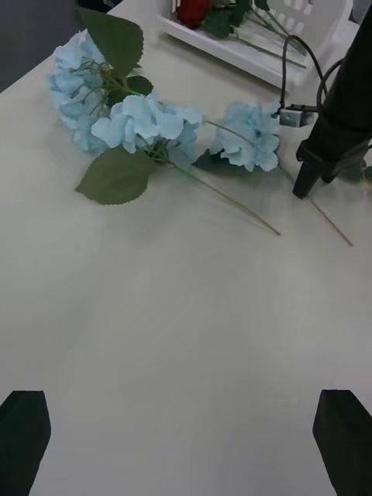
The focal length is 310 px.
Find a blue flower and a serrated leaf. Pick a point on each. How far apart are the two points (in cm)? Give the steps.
Blue flower: pixel (260, 132), depth: about 43.5 cm
Serrated leaf: pixel (115, 176), depth: about 40.0 cm
Offset across the image: about 21.1 cm
Depth offset = 43.5 - 40.0 = 3.5 cm
Straight-line distance = sqrt(offset across the image^2 + depth offset^2) = sqrt(21.1^2 + 3.5^2) = 21.4 cm
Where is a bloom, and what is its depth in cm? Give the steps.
Position in the image: (191, 14)
Opposite edges: (177, 14), (205, 14)
Size in pixels = 205 - 177 = 28 px
Actual size: about 6.1 cm
Distance = focal length * actual size / size in pixels = 310 * 6.1 / 28 = 67.5 cm
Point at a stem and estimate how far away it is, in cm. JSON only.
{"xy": [189, 174], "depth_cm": 45.9}
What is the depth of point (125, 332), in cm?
33.9
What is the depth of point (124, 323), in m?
0.343
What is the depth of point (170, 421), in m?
0.305
